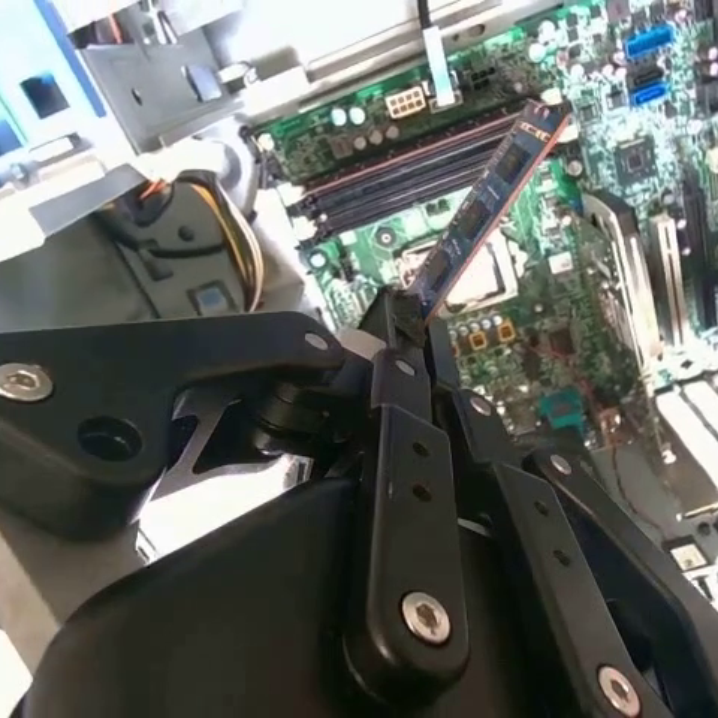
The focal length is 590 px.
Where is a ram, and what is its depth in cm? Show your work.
Pixel: (486, 202)
Edge pixels: (420, 298), (554, 105)
Size in the image = sqrt((554 - 420)^2 + (298 - 105)^2) = 235 px
Real size ≈ 5.8 cm
Distance = focal length * real size / size in the image = 590 * 5.8 / 235 = 14.6 cm
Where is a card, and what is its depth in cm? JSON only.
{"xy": [628, 286], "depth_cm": 29.2}
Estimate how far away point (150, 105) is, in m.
0.213
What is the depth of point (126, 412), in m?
0.073
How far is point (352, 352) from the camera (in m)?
0.124
